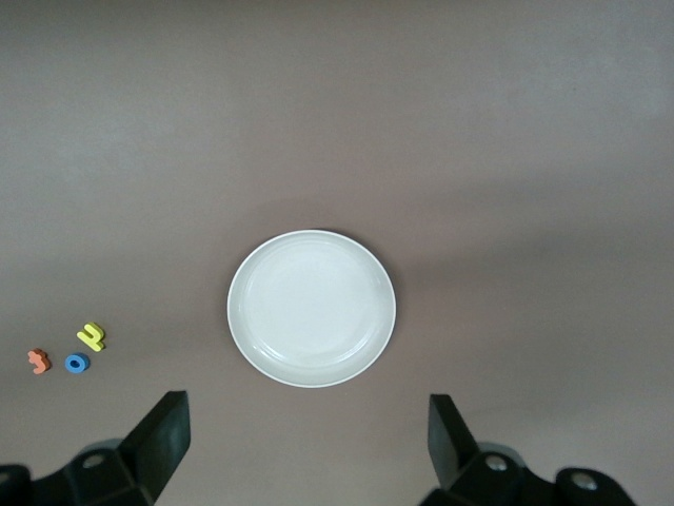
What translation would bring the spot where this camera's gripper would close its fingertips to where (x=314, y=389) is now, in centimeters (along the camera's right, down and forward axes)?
(-2.2, 11.6, 36.8)

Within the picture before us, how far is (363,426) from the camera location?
1.794 feet

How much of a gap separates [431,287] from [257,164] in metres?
0.253

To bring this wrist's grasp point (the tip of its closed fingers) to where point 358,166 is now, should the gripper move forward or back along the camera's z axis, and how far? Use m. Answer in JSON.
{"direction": "forward", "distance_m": 0.302}

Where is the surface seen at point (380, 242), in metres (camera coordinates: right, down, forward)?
(0.049, -0.014, 0.488)

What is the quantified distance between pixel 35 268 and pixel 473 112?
0.545 m

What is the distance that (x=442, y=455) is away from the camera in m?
0.129

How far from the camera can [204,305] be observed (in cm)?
50.1

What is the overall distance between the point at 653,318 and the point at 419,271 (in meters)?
0.314

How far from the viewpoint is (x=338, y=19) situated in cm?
42.9

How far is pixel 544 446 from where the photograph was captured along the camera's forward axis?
1.839 ft

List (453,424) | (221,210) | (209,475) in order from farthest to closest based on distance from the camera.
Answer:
(209,475) → (221,210) → (453,424)

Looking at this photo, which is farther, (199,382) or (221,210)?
(199,382)

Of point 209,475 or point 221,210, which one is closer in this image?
point 221,210

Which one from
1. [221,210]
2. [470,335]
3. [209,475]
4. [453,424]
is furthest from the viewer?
[209,475]

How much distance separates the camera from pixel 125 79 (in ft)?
1.433

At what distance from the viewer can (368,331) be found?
0.504 meters

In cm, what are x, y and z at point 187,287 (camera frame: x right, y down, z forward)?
(-18.4, 4.0, 49.5)

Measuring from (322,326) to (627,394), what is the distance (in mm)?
423

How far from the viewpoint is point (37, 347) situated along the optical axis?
0.508 metres

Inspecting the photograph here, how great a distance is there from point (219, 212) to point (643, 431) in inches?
25.14

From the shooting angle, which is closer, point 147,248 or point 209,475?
point 147,248

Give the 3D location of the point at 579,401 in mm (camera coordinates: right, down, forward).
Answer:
(324, 198, 545)

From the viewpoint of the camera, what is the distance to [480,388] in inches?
21.14

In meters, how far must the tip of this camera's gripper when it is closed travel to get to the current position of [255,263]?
0.327

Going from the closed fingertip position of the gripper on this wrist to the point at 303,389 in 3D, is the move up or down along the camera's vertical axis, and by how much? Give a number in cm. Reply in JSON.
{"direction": "down", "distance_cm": 11.6}

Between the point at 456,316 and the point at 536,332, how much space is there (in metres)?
0.108
